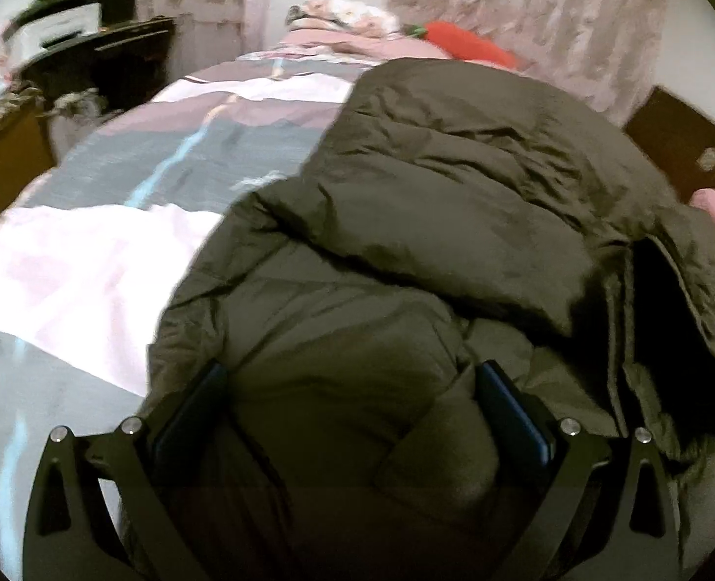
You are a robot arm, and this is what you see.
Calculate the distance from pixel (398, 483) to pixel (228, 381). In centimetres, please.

My estimate is 6.9 centimetres.

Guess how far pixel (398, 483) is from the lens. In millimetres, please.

74 millimetres, roughly.

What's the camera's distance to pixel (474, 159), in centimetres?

About 14.3 centimetres.

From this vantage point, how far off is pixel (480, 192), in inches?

I'd estimate 5.3 inches.

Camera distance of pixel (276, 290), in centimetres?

It's 12.4 centimetres away.

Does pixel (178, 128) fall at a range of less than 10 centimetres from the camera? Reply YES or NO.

NO

